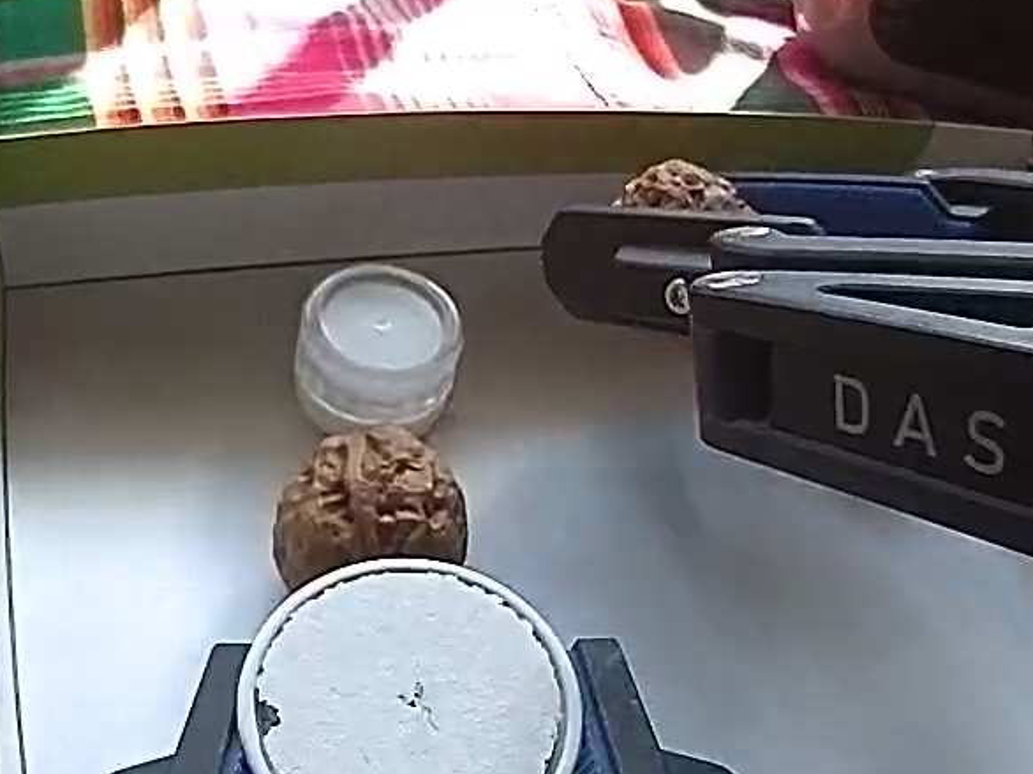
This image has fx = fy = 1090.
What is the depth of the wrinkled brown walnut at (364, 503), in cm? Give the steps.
True span ≈ 2.7 cm
Opposite edges: (276, 518), (461, 488)
Apparent span = √((461 − 276)² + (518 − 488)²) = 187 px
Distance from the camera = focal length × true span ÷ apparent span = 1090 × 2.7 ÷ 187 = 15.7 cm
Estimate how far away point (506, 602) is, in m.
0.111
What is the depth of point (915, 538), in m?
0.190
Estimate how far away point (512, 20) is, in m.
0.289
